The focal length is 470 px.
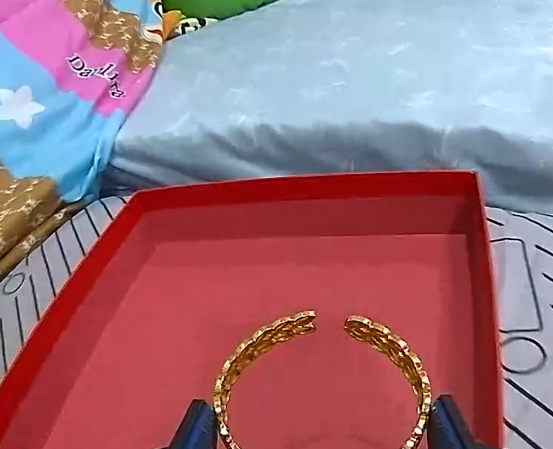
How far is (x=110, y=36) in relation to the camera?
0.653m

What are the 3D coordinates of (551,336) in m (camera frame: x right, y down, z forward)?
(0.142, 0.055, 0.210)

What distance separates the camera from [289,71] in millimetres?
524

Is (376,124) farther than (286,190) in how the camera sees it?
Yes

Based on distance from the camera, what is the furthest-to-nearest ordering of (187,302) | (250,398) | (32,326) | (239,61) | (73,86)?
1. (239,61)
2. (73,86)
3. (32,326)
4. (187,302)
5. (250,398)

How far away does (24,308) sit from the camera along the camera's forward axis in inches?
13.78

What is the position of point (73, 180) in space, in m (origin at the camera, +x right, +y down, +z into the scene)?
(-0.218, -0.053, 0.474)

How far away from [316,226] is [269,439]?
5.96 inches

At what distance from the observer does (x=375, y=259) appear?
290 millimetres

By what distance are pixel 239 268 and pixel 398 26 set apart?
0.476 metres

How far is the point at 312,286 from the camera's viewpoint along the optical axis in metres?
0.284

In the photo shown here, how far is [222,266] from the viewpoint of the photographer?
32.1cm

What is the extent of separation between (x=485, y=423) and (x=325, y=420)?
0.249 ft

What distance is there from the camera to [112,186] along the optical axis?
0.515m

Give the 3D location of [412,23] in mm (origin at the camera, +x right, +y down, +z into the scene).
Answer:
(185, -293, 613)

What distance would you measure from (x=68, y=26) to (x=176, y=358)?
54.5cm

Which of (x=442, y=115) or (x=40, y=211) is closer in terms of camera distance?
(x=442, y=115)

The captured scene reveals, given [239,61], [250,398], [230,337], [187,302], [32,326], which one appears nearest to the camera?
[250,398]

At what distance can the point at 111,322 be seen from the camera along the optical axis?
302 millimetres

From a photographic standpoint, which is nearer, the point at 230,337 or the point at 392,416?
the point at 392,416

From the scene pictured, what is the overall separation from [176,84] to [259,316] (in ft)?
1.341

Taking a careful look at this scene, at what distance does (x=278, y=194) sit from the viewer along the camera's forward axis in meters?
0.310

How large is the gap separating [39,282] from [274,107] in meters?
0.266
